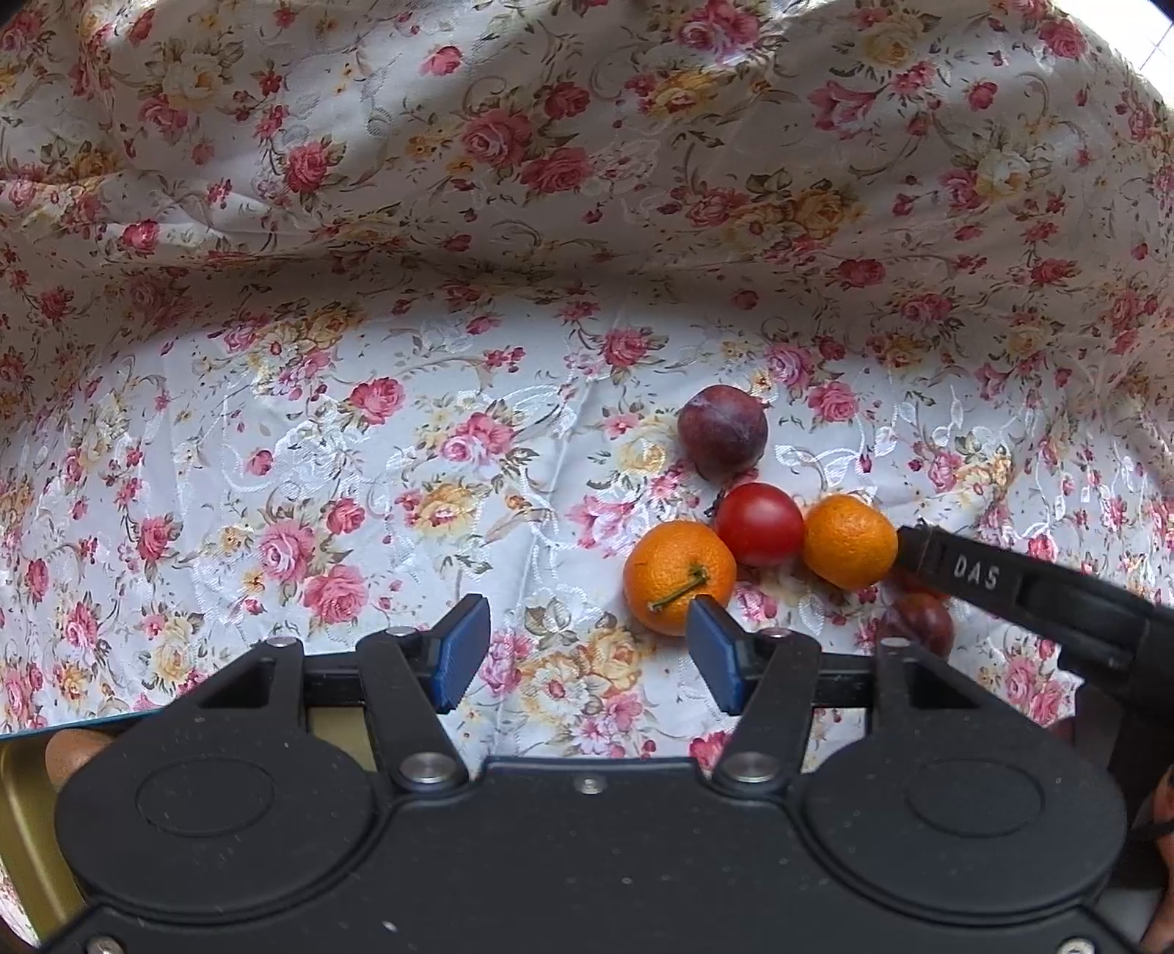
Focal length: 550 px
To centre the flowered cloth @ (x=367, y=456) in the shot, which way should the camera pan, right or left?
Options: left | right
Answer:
left
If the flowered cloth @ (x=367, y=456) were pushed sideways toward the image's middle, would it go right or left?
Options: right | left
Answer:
right
